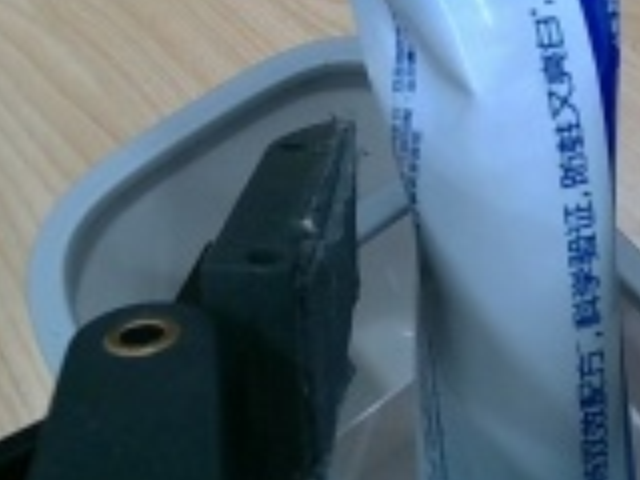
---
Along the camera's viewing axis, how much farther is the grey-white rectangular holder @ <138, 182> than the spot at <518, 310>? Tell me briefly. 5.4 cm farther.
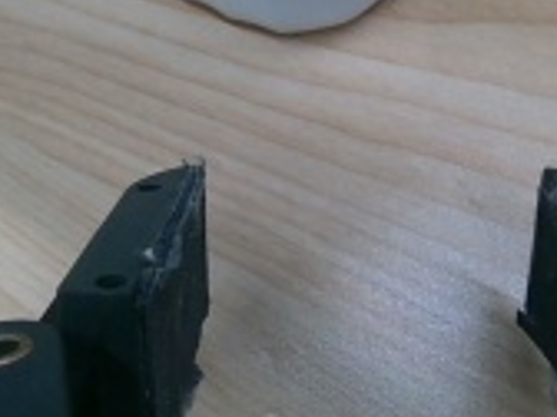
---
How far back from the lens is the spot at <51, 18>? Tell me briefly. Somewhere near 15.1 cm.
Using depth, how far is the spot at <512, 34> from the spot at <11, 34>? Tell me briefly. It comes to 10.1 cm.
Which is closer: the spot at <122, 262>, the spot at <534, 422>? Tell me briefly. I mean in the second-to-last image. Pretty sure it's the spot at <534, 422>.
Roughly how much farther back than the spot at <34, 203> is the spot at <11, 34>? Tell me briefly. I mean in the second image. About 2.1 cm.
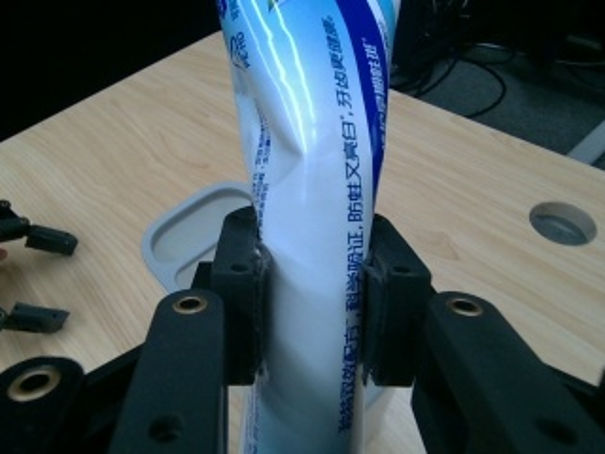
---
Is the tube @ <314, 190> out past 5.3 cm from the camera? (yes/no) Yes.
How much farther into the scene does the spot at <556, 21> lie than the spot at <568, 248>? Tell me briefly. 101.5 cm farther.
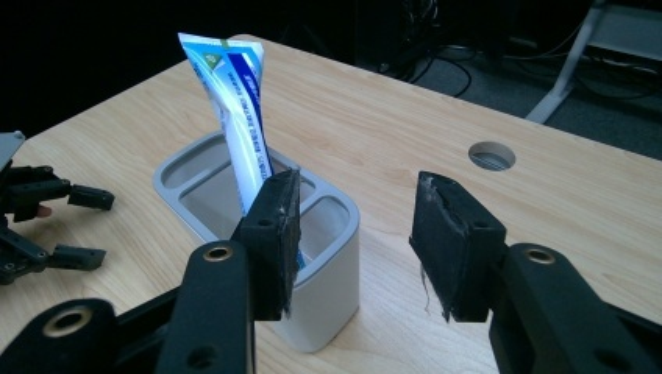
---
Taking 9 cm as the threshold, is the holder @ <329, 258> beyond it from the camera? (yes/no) Yes.
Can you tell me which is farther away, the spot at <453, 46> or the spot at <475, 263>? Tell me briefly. It would be the spot at <453, 46>.
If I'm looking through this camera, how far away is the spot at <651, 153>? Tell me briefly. Roughly 126.4 cm from the viewpoint.
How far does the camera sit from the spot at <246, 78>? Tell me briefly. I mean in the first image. Depth: 15.2 cm.
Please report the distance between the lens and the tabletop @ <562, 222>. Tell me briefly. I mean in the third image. Maybe 38.3 cm.
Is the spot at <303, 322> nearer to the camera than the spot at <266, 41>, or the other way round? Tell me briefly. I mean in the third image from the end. The spot at <303, 322> is closer.
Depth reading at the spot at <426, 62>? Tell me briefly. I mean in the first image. Roughly 9.3 cm from the viewpoint.
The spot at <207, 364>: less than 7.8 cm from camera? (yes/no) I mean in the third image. Yes.
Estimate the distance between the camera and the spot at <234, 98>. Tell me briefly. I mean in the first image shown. I'd estimate 15.1 cm.
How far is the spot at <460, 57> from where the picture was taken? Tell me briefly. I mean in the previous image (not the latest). It's 179.9 cm away.
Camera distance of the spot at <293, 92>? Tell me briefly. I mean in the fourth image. Close to 51.2 cm.
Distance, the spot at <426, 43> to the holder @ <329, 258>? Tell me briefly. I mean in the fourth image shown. Close to 183.3 cm.
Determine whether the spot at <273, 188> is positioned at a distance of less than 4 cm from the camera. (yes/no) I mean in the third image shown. No.
